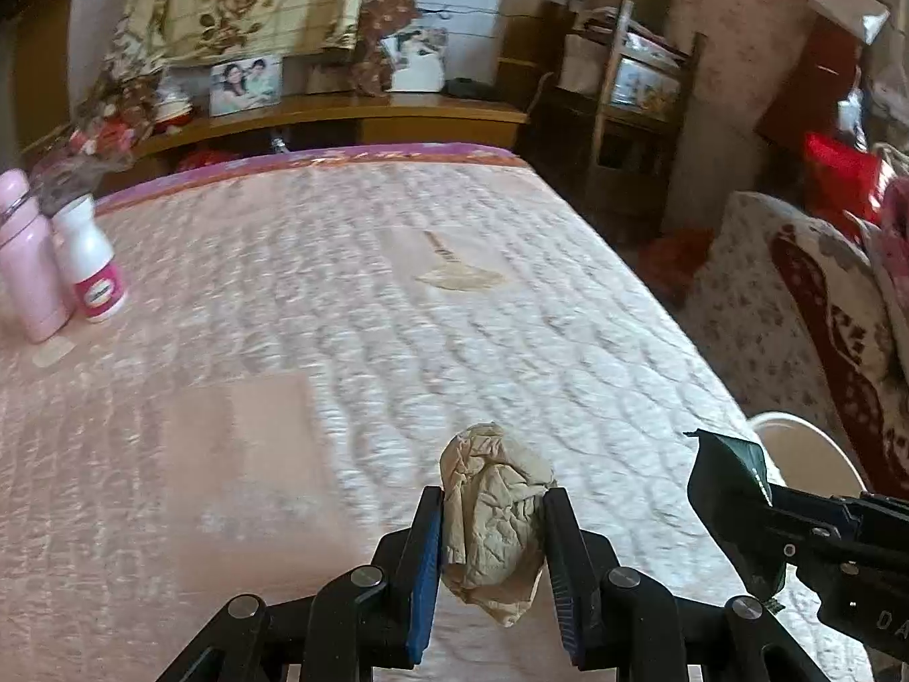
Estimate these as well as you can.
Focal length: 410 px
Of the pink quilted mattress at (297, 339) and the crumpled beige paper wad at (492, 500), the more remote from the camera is the pink quilted mattress.
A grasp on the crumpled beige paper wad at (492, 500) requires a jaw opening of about 2.5 cm.
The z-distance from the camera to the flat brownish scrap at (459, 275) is 32.8 cm.
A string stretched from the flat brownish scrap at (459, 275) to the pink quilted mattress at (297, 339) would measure 14.2 cm.
